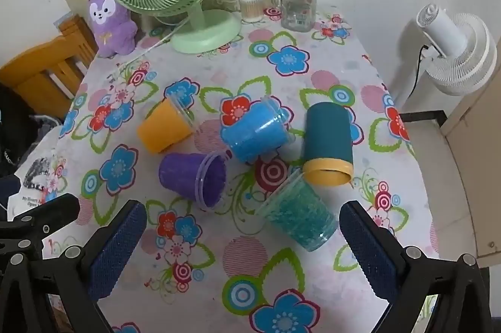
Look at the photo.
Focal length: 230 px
Prompt: If this picture were rotated 180 degrees, would the orange cup at [168, 126] end up to the left or right of the blue cup at [260, 131]?
Response: Right

Prompt: If a person looks straight into the lens, is the purple cup at [197, 177] on their right side relative to the purple plush toy?
Response: No

Prompt: To decrease the gap between the purple cup at [197, 177] and the purple plush toy by moving only the purple cup at [197, 177], do I sweep it right or left in the image?
Response: Left

Prompt: Which of the purple cup at [197, 177] or the purple plush toy could a straight wire from the camera reach using the shorter length?
Response: The purple cup

Prompt: To touch the purple cup at [197, 177], would the camera have to travel farther than the purple plush toy is from it?
Response: No

